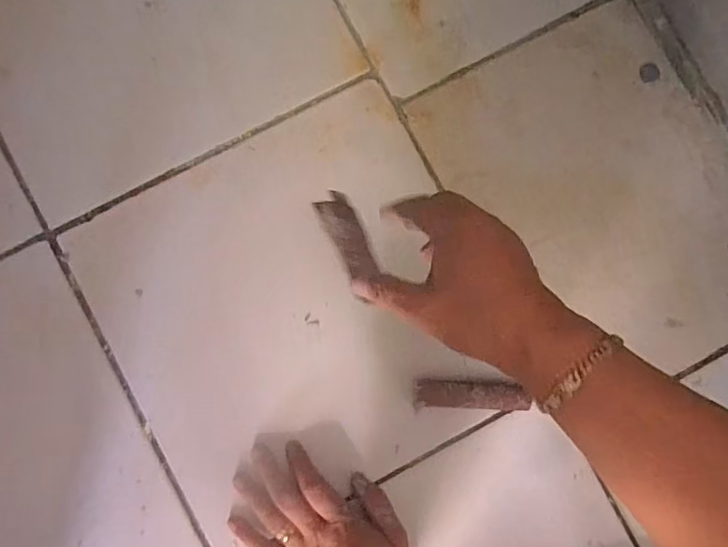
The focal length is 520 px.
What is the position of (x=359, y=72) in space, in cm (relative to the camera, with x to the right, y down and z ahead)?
(-0.4, -18.1, 47.4)

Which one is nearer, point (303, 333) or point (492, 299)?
point (492, 299)

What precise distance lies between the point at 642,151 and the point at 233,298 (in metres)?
0.392

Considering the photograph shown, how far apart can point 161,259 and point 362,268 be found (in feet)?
0.636

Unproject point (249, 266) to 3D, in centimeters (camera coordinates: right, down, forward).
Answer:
(-10.2, -0.6, 46.6)

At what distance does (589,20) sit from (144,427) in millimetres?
534

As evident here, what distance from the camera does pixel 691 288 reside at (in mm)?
472

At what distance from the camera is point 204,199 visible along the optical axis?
18.33 inches

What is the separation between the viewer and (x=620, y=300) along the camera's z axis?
47.2 centimetres

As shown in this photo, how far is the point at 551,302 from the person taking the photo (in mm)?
292

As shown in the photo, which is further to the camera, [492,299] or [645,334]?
[645,334]

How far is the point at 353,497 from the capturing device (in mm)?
435

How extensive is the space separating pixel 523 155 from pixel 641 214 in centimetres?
11.9

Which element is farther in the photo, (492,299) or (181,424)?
(181,424)

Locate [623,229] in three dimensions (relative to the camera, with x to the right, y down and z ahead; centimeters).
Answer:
(23.6, -4.0, 47.7)

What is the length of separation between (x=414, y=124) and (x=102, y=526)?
0.440 m

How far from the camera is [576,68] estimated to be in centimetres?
47.6

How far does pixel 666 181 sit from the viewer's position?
1.562 ft

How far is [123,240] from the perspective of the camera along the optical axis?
0.460 metres

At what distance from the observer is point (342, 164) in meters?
0.467

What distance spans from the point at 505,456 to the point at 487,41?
370 millimetres
